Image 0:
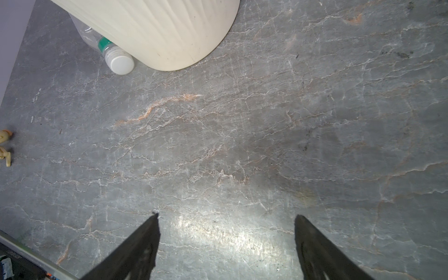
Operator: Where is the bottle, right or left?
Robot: left
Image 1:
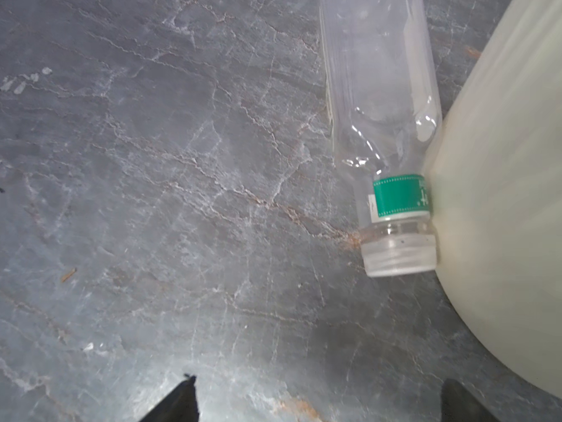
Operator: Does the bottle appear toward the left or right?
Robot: right
